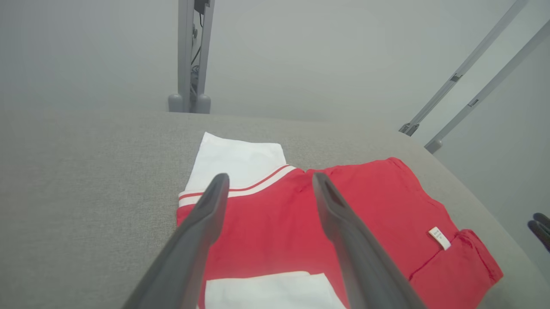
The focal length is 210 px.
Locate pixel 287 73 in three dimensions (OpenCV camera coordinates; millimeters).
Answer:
(36, -284, 641)

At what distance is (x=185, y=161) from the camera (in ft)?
0.87

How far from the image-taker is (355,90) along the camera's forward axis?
77.3 centimetres

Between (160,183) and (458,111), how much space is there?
1.14 meters

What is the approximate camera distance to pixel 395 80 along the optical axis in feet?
2.61

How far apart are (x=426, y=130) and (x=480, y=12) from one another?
492 mm

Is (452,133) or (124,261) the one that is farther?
(452,133)

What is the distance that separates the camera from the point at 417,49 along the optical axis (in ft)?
2.36

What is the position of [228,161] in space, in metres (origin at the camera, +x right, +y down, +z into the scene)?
(-0.064, -0.005, 0.286)

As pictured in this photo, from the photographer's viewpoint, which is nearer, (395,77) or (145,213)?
(145,213)

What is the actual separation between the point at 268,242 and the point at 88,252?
158 mm

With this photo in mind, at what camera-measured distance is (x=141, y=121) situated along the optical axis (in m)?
0.30

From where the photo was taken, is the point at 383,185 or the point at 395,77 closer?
the point at 383,185

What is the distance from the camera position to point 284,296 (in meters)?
0.19

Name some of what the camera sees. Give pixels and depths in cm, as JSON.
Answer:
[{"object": "shirt", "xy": [279, 214], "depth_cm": 24.7}]

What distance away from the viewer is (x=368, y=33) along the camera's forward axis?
2.044ft

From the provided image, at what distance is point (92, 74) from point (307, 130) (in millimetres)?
516

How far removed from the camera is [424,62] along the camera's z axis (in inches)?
30.25
